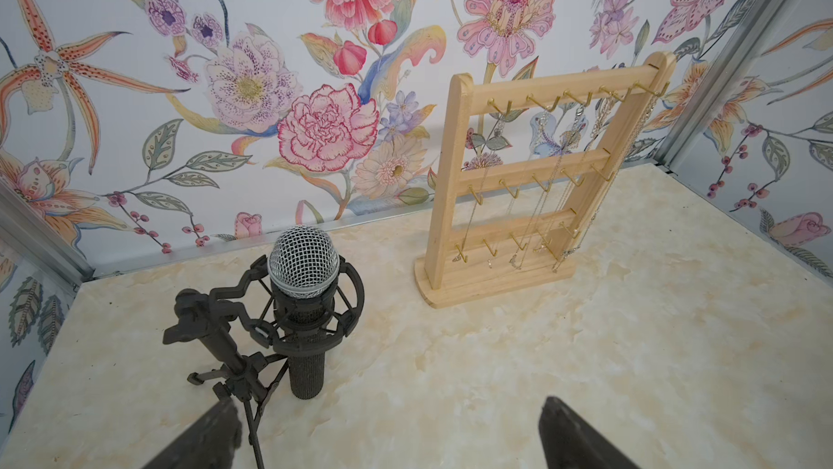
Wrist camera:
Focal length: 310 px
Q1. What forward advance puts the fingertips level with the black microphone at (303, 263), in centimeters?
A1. 12.2 cm.

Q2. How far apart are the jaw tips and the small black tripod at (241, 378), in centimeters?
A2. 25.3 cm.

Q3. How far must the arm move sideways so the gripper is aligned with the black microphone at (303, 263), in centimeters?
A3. Left by 6.0 cm.

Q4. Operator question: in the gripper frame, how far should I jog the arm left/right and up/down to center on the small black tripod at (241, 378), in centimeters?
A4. Left by 14.2 cm, down by 15.3 cm.

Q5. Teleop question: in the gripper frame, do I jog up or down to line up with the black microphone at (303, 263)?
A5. Down.

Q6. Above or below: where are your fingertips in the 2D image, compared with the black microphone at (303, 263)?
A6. Below.

